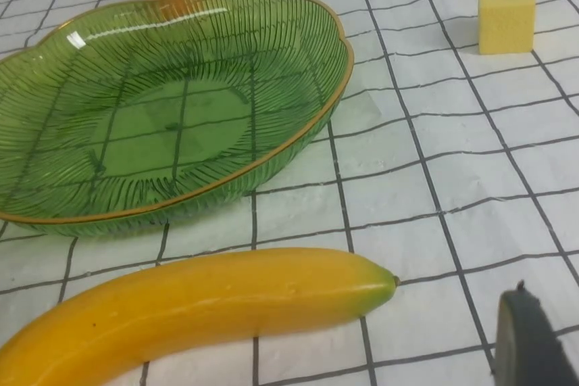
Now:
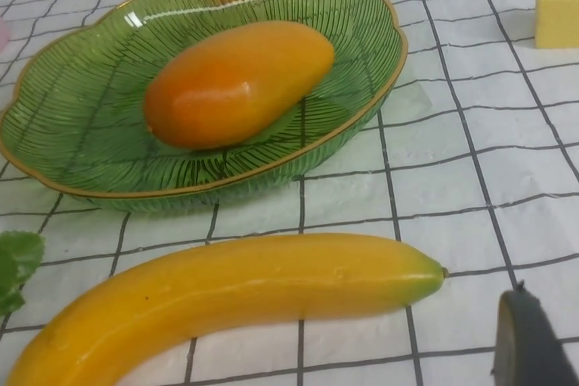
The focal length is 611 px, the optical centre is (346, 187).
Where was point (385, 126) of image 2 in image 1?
[335, 137]
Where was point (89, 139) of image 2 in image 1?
[33, 163]
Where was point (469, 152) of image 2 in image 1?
[418, 159]
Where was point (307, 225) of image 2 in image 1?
[259, 240]
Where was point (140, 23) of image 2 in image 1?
[84, 43]
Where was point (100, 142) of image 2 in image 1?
[45, 165]
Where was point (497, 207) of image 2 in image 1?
[447, 213]
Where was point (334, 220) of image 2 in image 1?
[286, 233]
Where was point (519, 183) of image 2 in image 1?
[467, 188]
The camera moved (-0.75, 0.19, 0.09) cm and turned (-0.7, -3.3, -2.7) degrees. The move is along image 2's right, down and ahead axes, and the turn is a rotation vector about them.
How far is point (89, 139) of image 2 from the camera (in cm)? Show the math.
Match in image 1: (33, 163)
Lens distortion: small
With the camera's turn undone = (33, 163) rotated by (0.7, 3.3, 2.7) degrees = (78, 143)
Parallax in x = 78 - 89 = -11 px
Pixels from centre = 78 - 346 = -268 px
Depth = (focal length * move right - pixels from centre * move ahead) / parallax = (611 * (-0.75) - (-268) * 0.09) / (-11) = (-458.25 - (-24.12)) / (-11) = -434.13 / (-11) = 39.5 cm
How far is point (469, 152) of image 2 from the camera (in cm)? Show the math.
Match in image 1: (418, 159)
Lens distortion: small
With the camera's turn undone = (418, 159) rotated by (0.7, 3.3, 2.7) degrees = (455, 156)
Parallax in x = 455 - 469 = -14 px
Pixels from centre = 455 - 346 = 109 px
Depth = (focal length * move right - pixels from centre * move ahead) / parallax = (611 * (-0.75) - 109 * 0.09) / (-14) = (-458.25 - 9.81) / (-14) = -468.06 / (-14) = 33.4 cm
